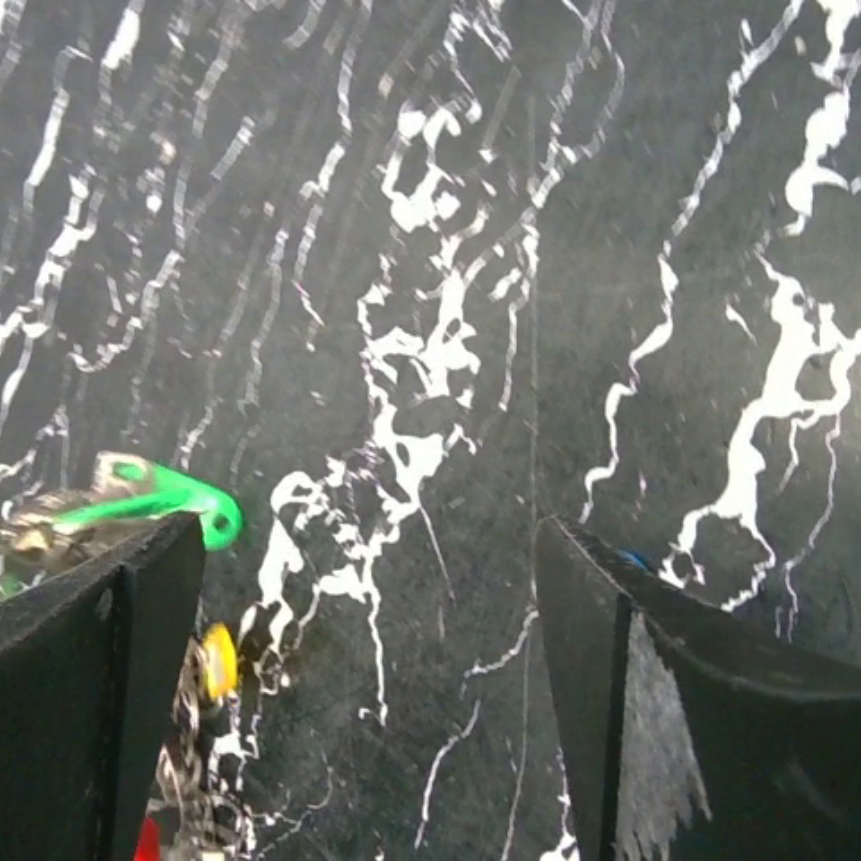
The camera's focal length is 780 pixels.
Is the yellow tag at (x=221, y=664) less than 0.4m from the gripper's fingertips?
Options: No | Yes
Yes
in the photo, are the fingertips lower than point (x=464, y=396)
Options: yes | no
yes
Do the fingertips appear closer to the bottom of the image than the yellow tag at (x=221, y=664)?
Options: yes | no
no
